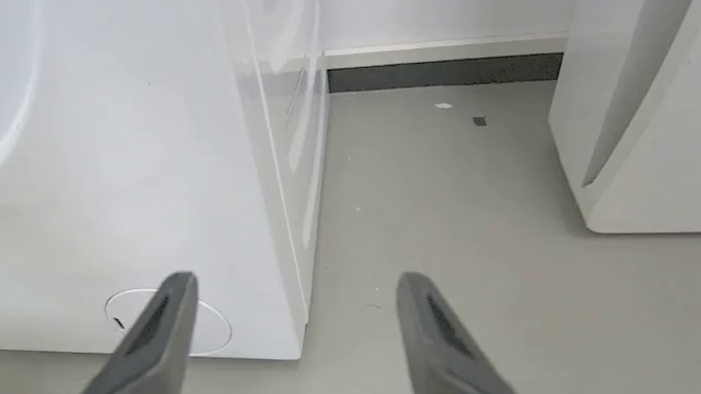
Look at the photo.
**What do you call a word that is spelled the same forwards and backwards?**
It is called a palindrome, and "level" is an example.

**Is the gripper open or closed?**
The gripper is open, with a clear space between its two fingers.

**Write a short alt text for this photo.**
Two white appliances stand on a grey floor with a gap between them, seen past a pair of gripper fingers.

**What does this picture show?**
It shows a grey floor between two white, appliance-like units, with a pale wall and a dark strip at the back and two grey gripper fingers in the foreground.

**How far away from the viewer does the spot at (64, 243) sit (millimetres)? Answer in a sentence.**
The z-distance from the camera to the spot at (64, 243) is 354 mm.

